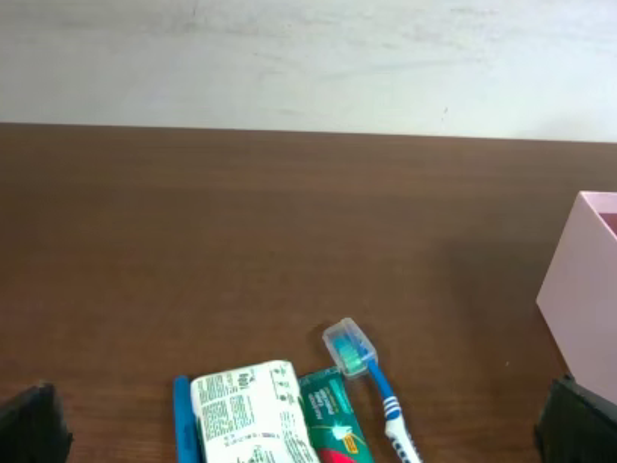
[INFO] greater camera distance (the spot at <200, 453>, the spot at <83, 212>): the spot at <83, 212>
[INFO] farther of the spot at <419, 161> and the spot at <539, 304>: the spot at <419, 161>
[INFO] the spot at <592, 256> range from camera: 304 millimetres
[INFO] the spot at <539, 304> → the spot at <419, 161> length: 236 millimetres
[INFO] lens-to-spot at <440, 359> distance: 314 millimetres
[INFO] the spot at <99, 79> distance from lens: 581 millimetres
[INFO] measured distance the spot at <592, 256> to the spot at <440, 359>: 114 millimetres
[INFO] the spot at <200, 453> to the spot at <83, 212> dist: 288 millimetres
